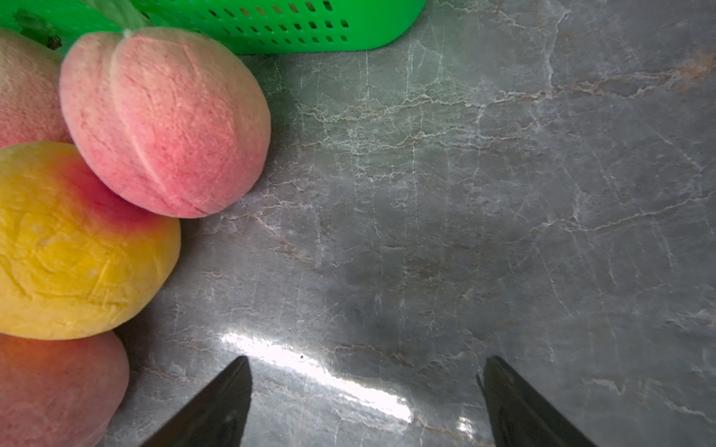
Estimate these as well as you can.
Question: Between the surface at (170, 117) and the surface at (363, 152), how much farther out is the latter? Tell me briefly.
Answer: The surface at (363, 152) is 1.9 in farther back.

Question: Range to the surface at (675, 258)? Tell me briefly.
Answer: Approximately 4.5 in.

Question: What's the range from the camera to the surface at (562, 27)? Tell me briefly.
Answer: Depth: 5.2 in.

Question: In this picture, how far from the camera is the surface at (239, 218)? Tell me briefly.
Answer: The surface at (239, 218) sits about 6.1 in away.

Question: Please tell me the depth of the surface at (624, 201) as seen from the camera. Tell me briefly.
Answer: Estimated at 4.7 in.

